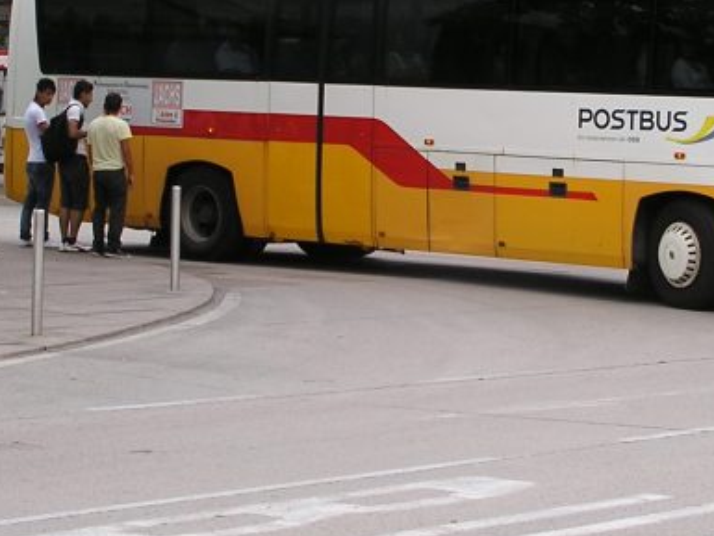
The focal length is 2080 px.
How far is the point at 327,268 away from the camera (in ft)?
81.7

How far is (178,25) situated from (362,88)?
9.77 feet

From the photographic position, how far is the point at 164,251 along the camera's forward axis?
26037mm

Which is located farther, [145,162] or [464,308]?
[145,162]

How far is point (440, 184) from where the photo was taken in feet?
72.0

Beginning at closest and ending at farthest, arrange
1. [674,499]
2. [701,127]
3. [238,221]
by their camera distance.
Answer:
[674,499] → [701,127] → [238,221]

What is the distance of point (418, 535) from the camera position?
8492mm

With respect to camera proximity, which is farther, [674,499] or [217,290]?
[217,290]

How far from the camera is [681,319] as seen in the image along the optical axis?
19107mm

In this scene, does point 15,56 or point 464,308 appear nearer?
point 464,308

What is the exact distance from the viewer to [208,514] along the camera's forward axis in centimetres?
898

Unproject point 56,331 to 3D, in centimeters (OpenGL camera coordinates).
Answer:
(-240, -50, -1685)

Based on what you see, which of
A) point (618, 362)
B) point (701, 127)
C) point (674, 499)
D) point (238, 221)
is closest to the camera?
point (674, 499)

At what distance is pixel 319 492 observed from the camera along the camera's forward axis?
9576 millimetres

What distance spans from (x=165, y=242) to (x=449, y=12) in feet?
18.5

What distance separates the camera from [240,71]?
78.6 feet

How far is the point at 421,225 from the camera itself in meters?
22.3

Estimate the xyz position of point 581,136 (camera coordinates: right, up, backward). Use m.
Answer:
(2.24, 1.31, -20.69)

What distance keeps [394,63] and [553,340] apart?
605cm

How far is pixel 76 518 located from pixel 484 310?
11.4 meters

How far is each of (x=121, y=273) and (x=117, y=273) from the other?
0.13 ft

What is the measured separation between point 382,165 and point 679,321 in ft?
15.6

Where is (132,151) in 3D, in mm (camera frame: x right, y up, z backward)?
(-2679, 1399, -24991)
